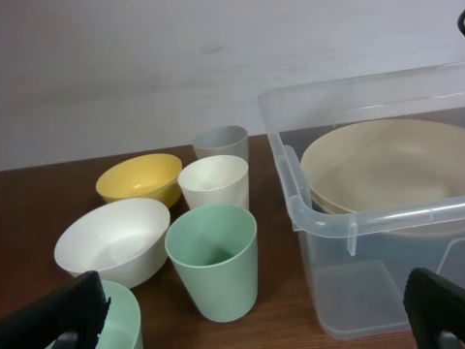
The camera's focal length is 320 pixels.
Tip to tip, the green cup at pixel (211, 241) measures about 0.10 m.
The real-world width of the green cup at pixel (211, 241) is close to 0.06 m.
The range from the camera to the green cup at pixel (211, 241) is 0.30 m.
